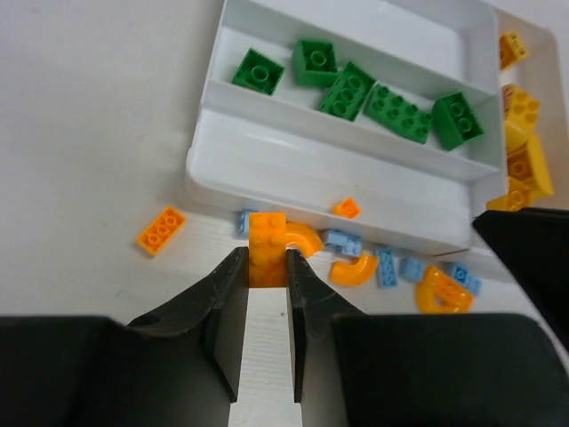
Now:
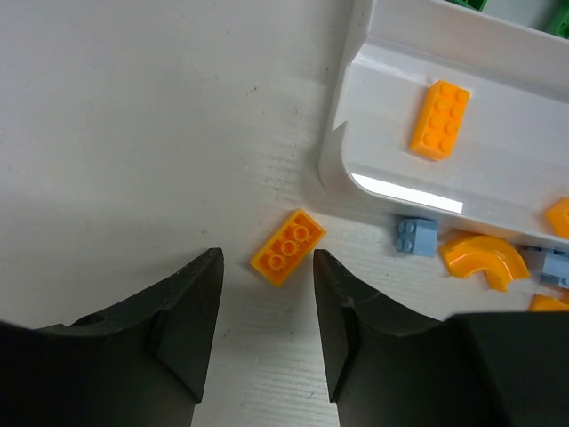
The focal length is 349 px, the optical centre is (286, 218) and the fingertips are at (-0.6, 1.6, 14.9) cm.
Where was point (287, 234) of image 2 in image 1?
[161, 222]
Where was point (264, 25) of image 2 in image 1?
[148, 100]
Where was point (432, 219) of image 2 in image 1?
[257, 209]
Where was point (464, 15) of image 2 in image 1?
[262, 98]
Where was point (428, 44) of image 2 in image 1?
[249, 113]
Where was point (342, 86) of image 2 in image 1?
[194, 133]
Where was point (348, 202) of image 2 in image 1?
[203, 202]
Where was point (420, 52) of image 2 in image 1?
[246, 118]
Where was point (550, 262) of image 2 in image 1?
[332, 236]
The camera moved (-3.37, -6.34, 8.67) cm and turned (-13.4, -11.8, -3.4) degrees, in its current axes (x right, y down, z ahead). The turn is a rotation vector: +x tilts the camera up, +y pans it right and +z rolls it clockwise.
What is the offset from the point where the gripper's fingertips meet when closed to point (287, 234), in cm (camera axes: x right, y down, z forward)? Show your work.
Same point in image 1: (161, 222)
Lens distortion: small
Corrected for the turn = (161, 222) rotated by (13.4, 11.8, 3.4) degrees = (238, 135)
Disparity in y = 135 - 234 = -99 px
Pixels from centre = 135 - 218 = -83 px
Depth = (focal length * move down - pixels from centre * move ahead) / disparity = (349 * (-6.34) - (-83) * 8.67) / (-99) = (-2212.66 - (-719.61)) / (-99) = -1493.05 / (-99) = 15.1 cm
Right of the camera = (x - centre x) * depth / focal length = (287 - 286) * 15.1 / 349 = 0.0 cm
Down from the camera = (y - centre y) * depth / focal length = (234 - 218) * 15.1 / 349 = 0.7 cm
Offset = (right, down, depth) - fingertips = (0.0, 0.7, 15.1) - (-0.6, 1.6, 14.9) = (0.6, -0.9, 0.2) cm
If I closed now, would that point be between the fingertips? maybe
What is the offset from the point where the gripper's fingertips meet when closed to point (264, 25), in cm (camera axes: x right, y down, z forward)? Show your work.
Same point in image 1: (148, 100)
Lens distortion: small
Corrected for the turn = (148, 100) rotated by (13.4, 11.8, 3.4) degrees = (225, 3)
Disparity in x = 225 - 264 = -39 px
Pixels from centre = 225 - 286 = -61 px
Depth = (focal length * move right - pixels from centre * move ahead) / disparity = (349 * (-3.37) - (-61) * 8.67) / (-39) = (-1176.13 - (-528.87)) / (-39) = -647.26 / (-39) = 16.6 cm
Right of the camera = (x - centre x) * depth / focal length = (264 - 286) * 16.6 / 349 = -1.0 cm
Down from the camera = (y - centre y) * depth / focal length = (25 - 218) * 16.6 / 349 = -9.2 cm
Offset = (right, down, depth) - fingertips = (-1.0, -9.2, 16.6) - (-0.6, 1.6, 14.9) = (-0.4, -10.8, 1.7) cm
If I closed now, would that point be between the fingertips? no
